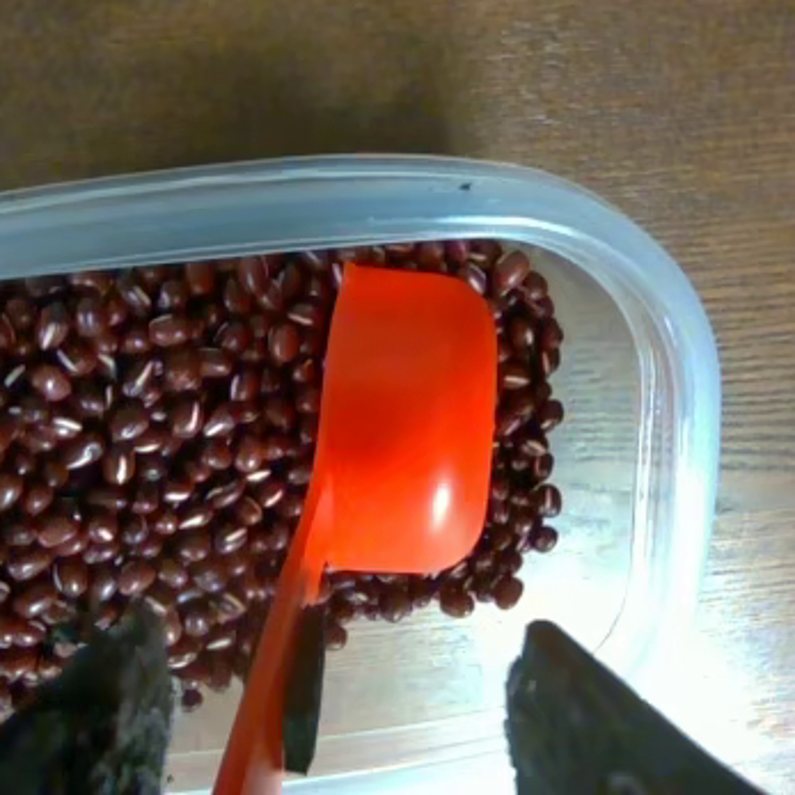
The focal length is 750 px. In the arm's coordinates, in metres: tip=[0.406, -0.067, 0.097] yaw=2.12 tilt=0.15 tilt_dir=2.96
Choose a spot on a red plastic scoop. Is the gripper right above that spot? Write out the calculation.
Red plastic scoop: at (404, 452)
Spot straight below the gripper: (321, 472)
Offset right in the image ~ 0.011 m
Offset up in the image ~ 0.017 m
Image right, in the arm's axes = (cos(yaw), sin(yaw)) = (cos(2.12), sin(2.12)) = (-0.522, 0.853)
Image up, in the arm's axes = (-sin(yaw), cos(yaw)) = (-0.853, -0.522)
Move = offset right * image right + offset up * image up = 0.011 * (-0.522, 0.853) + 0.017 * (-0.853, -0.522) = (-0.020, 0.001) m
Goal = tip + move = (0.406, -0.067) + (-0.020, 0.001) = (0.386, -0.066) m
Length of the move = sqrt((-0.020)**2 + 0.001**2) = 0.02002 m
Lined up (within 0.02 m)? 0.02002 >= 0.02, so no
